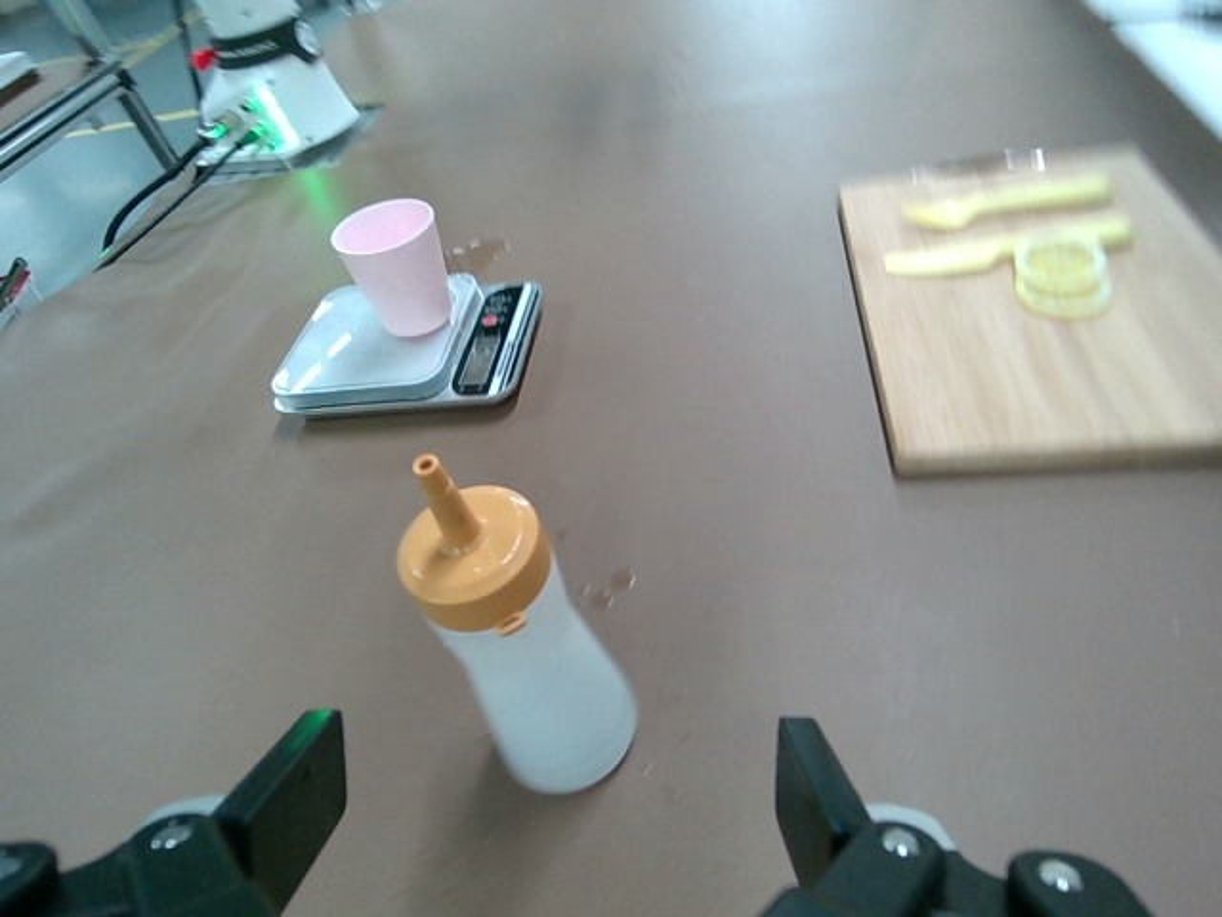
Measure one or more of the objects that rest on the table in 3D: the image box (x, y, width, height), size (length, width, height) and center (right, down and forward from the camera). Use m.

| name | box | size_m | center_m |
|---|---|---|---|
| squeeze bottle | [397, 455, 241, 338] | [0.060, 0.053, 0.181] | [-0.032, 0.081, 0.309] |

